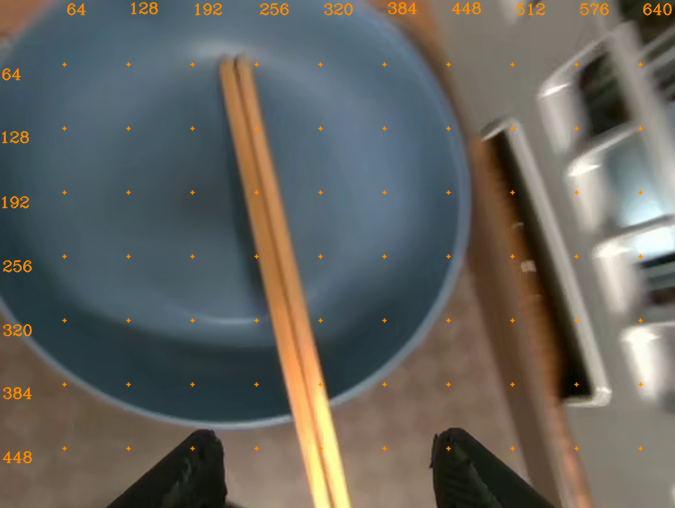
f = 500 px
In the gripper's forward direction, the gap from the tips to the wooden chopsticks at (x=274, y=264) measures 11.9 centimetres.
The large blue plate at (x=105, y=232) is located 17.7 centimetres from the end effector's fingertips.
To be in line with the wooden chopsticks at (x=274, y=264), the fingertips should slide 2.0 centimetres left.
